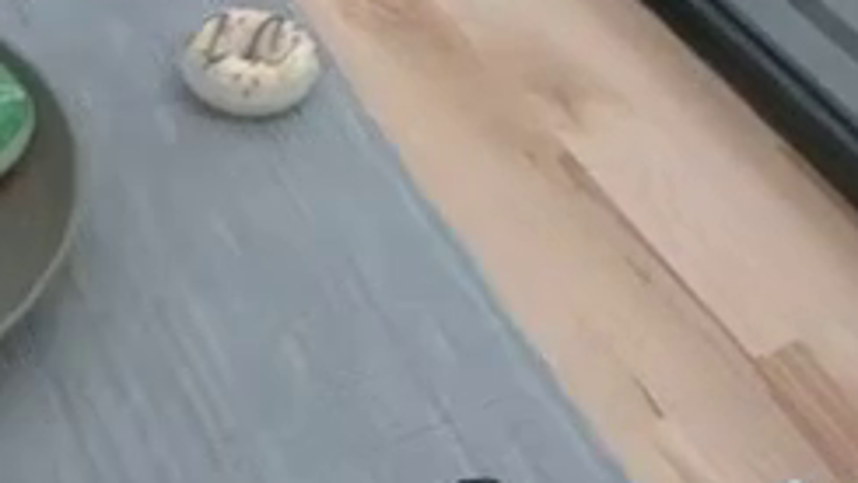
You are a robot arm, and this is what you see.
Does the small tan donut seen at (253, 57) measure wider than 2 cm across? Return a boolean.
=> true
